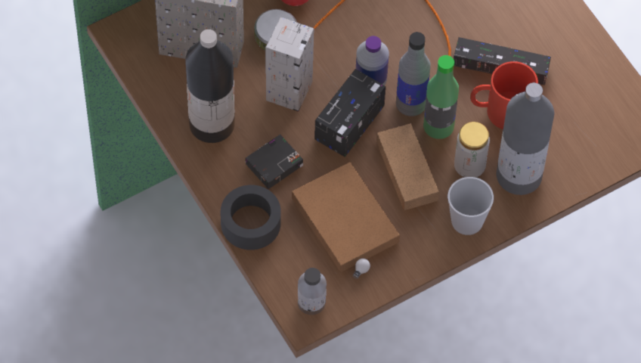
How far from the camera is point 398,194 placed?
4743mm

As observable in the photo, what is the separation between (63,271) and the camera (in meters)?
5.527

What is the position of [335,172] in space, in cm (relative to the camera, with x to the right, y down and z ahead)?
(2.8, -1.8, 474.3)

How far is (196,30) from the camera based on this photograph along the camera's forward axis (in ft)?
15.739

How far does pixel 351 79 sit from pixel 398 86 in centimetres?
9.1

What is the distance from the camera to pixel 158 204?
18.417 feet

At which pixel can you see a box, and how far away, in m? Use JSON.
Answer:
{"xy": [407, 166], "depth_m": 4.744}

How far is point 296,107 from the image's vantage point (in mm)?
4830

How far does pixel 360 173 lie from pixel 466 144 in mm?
228

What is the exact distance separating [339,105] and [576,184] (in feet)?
1.560

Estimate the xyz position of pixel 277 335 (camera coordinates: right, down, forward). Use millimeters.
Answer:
(-93, 335, 5460)

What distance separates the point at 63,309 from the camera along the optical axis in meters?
5.481

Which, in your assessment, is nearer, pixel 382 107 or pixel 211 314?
pixel 382 107

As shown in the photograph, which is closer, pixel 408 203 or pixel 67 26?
pixel 408 203

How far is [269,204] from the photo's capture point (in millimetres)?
4686

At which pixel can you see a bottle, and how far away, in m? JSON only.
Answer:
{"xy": [373, 59], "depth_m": 4.782}

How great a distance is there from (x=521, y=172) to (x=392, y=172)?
0.247 m

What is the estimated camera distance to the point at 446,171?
478.2cm

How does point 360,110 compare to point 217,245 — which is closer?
point 360,110
